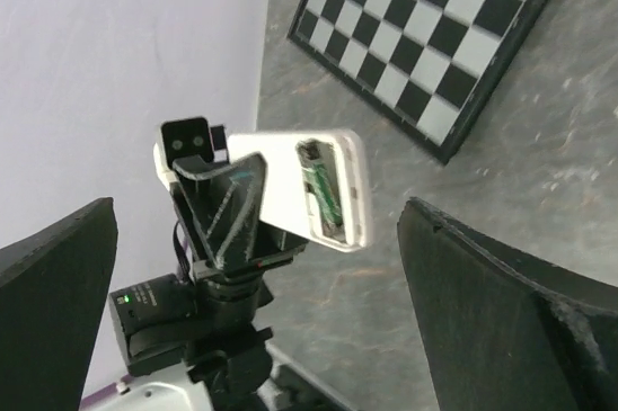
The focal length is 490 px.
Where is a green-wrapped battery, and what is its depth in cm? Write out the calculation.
Pixel: (319, 184)
Edges: (304, 142), (338, 233)
Apparent span = √((338 - 304)² + (233 - 142)²) = 97 px
True span ≈ 4.4 cm
Depth = focal length × true span / apparent span = 490 × 4.4 / 97 = 22.2 cm
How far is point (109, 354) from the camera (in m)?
0.764
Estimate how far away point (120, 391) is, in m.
0.391
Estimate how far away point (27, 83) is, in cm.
66.2
